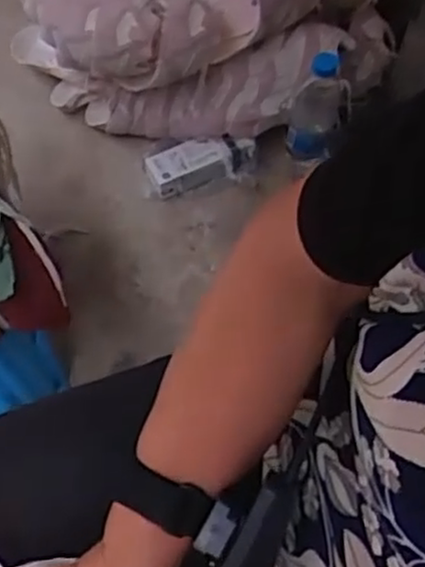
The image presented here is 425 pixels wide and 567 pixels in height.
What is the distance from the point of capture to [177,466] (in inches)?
15.44

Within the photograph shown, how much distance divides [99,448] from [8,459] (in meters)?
0.07

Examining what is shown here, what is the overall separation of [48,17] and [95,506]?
2.403 ft

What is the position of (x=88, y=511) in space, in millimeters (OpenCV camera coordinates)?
(-85, 155, 490)

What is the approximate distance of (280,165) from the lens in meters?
1.07

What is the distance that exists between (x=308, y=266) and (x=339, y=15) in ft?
2.54

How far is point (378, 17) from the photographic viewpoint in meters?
1.04

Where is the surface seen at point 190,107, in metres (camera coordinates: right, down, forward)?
(-0.032, -0.259, 1.027)

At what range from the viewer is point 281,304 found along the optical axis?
38.0 centimetres

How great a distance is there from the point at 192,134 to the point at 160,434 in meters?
0.73

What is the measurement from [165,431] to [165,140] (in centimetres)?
74.9

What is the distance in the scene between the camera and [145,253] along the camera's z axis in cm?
101.4

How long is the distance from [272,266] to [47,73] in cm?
89.4

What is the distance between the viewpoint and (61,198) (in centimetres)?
104.0

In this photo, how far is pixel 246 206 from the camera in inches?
40.71

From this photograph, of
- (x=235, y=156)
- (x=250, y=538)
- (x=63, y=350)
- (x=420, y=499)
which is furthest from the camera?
(x=235, y=156)

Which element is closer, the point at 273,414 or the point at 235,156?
the point at 273,414

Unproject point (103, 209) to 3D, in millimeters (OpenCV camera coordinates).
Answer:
(-163, -110, 1048)

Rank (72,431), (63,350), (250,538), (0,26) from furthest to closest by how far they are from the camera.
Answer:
(0,26), (63,350), (72,431), (250,538)

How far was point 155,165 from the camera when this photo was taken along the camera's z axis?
1.04 m

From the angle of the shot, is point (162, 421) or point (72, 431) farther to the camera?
point (72, 431)

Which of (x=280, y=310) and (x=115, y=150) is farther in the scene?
(x=115, y=150)

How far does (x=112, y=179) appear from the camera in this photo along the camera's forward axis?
107.0 cm
